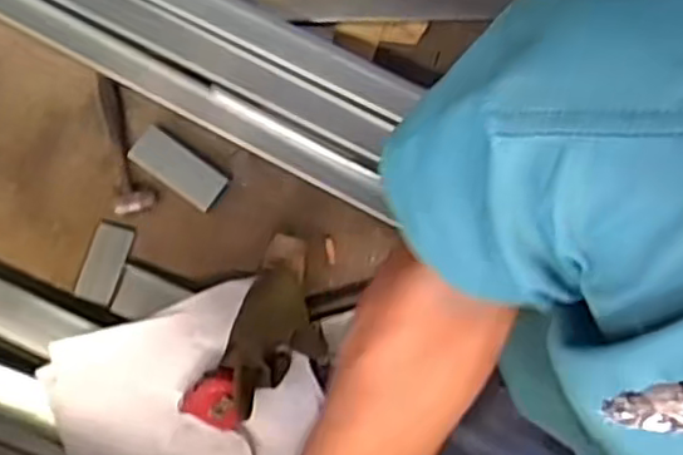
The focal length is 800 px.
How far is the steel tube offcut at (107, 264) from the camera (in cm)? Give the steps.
Opposite edges: (118, 224), (89, 302)
Real size ≈ 10.6 cm
Size in pixels = √((118 - 89)² + (302 - 224)²) = 83 px
Depth = focal length · real size / size in pixels = 800 · 10.6 / 83 = 102.2 cm
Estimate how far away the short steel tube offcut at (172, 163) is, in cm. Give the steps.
Opposite edges: (136, 139), (219, 198)
Real size ≈ 13.0 cm
Size in pixels = √((219 - 136)² + (198 - 139)²) = 102 px
Depth = focal length · real size / size in pixels = 800 · 13.0 / 102 = 102.0 cm
